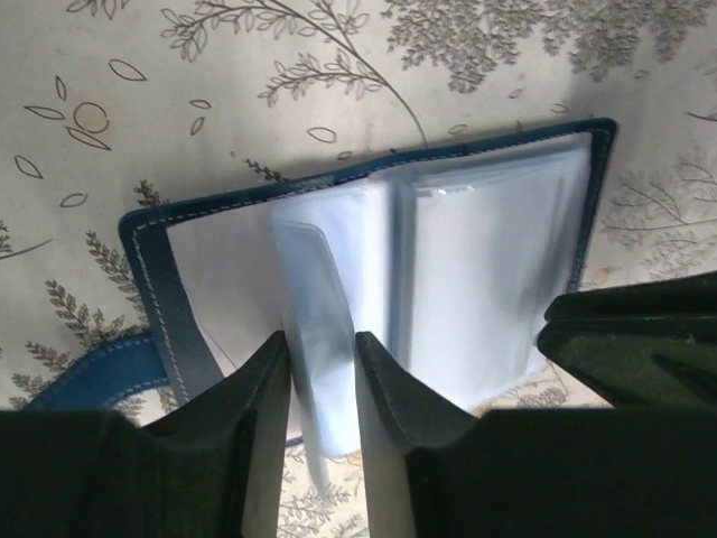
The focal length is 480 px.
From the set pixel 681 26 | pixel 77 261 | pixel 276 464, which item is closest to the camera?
pixel 276 464

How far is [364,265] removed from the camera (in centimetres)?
14.8

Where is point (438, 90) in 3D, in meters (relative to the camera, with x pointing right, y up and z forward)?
(0.023, 0.052, 0.142)

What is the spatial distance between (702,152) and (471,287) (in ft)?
0.38

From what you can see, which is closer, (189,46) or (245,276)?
(189,46)

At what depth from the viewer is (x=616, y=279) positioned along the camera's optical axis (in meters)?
0.22

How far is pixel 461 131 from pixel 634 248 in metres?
0.11

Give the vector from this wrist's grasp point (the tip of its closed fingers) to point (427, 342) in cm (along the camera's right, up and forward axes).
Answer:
(3.4, -0.5, 2.0)

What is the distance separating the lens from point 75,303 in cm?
13.0

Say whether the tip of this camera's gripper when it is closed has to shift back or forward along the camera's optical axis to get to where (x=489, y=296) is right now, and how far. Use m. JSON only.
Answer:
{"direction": "forward", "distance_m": 0.022}

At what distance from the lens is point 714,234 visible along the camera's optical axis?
0.23 metres

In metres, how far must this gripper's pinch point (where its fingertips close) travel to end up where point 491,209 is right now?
0.07

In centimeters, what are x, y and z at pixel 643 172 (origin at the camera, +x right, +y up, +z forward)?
(10.9, 3.7, 19.0)

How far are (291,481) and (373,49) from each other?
16.7 centimetres

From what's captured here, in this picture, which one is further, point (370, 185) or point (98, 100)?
point (370, 185)

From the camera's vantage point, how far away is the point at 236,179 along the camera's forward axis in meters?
0.13

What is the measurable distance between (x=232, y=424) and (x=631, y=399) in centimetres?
13.4

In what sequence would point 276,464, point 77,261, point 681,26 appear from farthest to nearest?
point 681,26 > point 77,261 > point 276,464

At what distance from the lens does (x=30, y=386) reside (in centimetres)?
13.6

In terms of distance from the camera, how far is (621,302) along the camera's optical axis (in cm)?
16.3

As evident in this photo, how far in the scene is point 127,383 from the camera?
14.1 centimetres

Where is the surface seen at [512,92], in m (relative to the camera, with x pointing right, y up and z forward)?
(0.047, 0.054, 0.152)

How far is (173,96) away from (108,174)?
0.084 feet

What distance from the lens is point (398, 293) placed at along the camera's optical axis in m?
0.16

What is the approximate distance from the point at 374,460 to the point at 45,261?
9.9 cm

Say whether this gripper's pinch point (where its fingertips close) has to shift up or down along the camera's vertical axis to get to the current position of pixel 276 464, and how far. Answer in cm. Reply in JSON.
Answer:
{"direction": "down", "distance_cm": 2.3}
